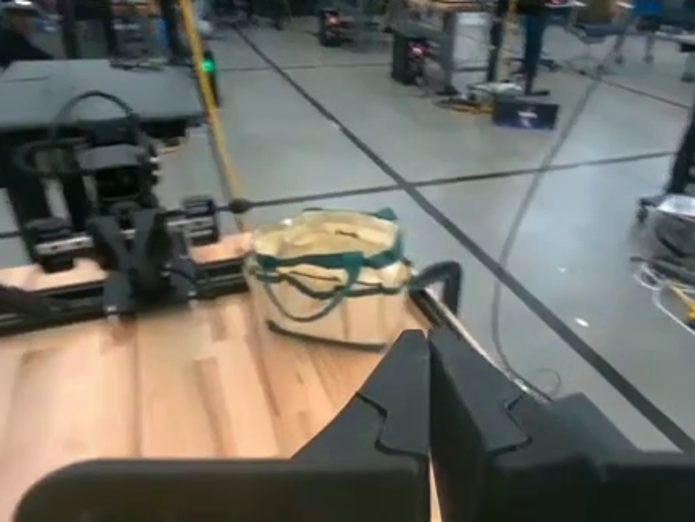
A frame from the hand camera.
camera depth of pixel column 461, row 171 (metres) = 3.5
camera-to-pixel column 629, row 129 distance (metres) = 4.3
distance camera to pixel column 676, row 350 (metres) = 2.0
